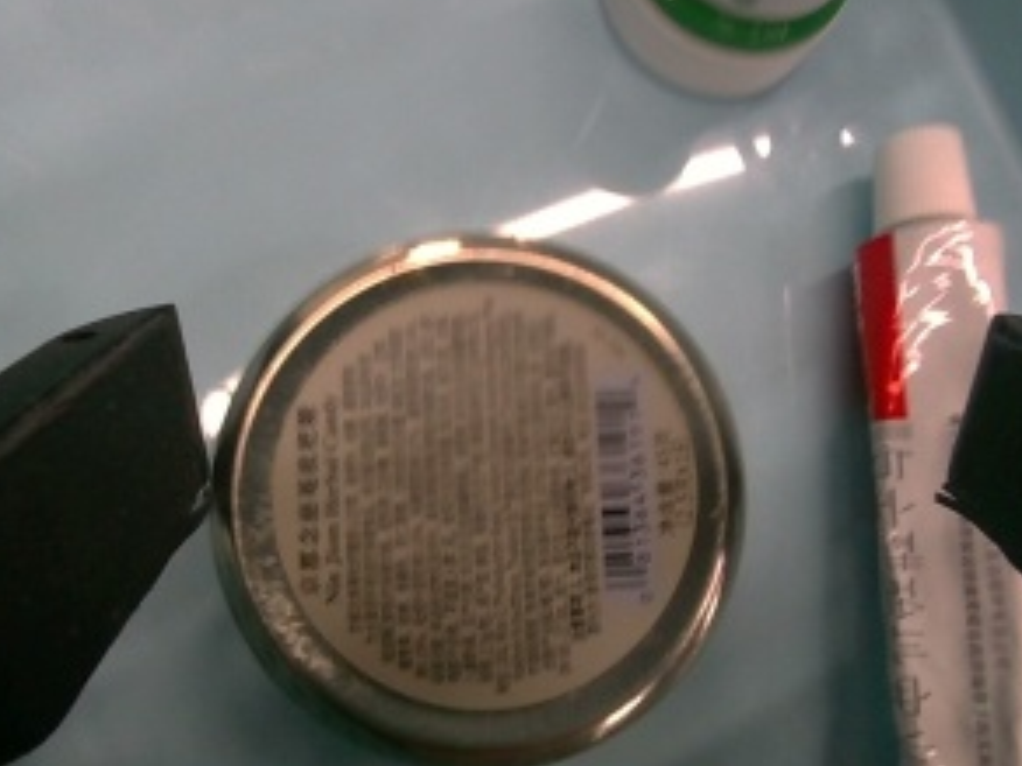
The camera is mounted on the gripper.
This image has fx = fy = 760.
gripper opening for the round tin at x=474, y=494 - 2.6 inches
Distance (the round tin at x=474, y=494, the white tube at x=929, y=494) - 2.6 inches
